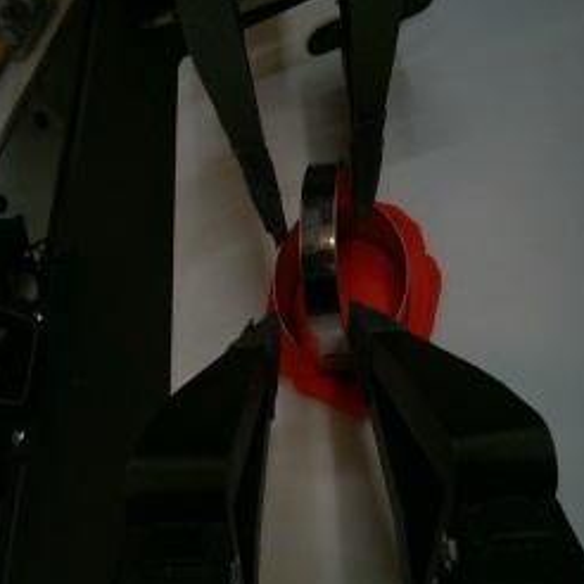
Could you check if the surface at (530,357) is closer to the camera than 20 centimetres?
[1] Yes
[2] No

1

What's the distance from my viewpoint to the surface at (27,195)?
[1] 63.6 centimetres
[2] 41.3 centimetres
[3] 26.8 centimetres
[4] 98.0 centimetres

3

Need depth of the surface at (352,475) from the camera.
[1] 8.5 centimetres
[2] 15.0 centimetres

2

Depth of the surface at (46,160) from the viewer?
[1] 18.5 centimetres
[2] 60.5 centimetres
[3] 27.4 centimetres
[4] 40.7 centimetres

3

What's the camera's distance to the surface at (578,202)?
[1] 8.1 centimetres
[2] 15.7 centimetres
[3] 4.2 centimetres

2

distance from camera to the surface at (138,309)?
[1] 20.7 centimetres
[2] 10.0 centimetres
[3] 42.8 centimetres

1

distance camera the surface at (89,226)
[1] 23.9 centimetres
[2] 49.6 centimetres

1

